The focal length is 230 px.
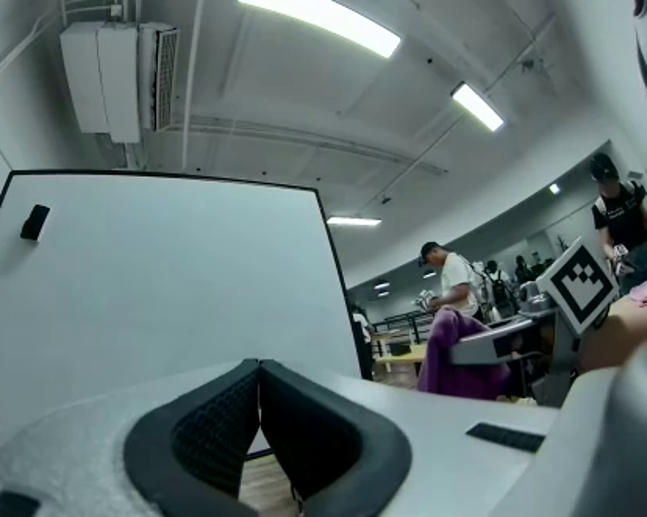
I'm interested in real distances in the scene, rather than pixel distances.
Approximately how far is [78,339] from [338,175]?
13.542 feet

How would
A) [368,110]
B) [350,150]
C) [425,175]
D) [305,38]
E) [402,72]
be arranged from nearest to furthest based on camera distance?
1. [305,38]
2. [402,72]
3. [368,110]
4. [350,150]
5. [425,175]

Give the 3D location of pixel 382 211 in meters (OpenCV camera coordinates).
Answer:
(1.439, -1.116, 5.785)

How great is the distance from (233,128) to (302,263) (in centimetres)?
223.6

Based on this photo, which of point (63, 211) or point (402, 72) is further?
point (402, 72)

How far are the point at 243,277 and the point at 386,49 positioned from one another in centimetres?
195.6

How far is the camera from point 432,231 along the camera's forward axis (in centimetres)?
513.8

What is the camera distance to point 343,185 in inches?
171.71

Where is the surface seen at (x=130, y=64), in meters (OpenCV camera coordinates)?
(-1.171, -1.297, 0.900)

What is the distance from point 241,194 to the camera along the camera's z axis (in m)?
0.788

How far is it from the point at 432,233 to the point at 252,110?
4381 mm

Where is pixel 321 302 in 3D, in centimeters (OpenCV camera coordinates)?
(-0.5, 14.8, 80.4)

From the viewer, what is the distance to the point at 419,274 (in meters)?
5.617

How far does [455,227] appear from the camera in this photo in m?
4.735

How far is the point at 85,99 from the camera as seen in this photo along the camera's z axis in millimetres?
896

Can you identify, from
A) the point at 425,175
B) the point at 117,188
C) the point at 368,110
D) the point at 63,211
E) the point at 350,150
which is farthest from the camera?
the point at 425,175

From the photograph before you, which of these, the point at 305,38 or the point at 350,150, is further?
the point at 350,150

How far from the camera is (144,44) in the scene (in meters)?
0.867

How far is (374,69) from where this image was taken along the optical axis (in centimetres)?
220.1

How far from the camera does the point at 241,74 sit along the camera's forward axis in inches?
71.39

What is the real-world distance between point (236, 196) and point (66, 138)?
2.090 meters

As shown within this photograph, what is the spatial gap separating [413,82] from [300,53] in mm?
1467

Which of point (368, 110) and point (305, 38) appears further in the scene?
point (368, 110)
